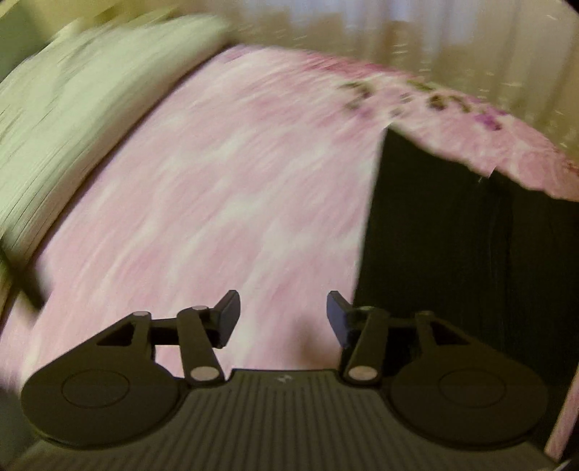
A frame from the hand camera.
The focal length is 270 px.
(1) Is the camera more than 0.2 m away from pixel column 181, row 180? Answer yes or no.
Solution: yes
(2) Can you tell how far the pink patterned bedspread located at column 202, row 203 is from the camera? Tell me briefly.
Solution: 0.307 m.
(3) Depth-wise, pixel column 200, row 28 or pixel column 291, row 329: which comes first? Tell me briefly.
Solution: Pretty sure it's pixel column 291, row 329.
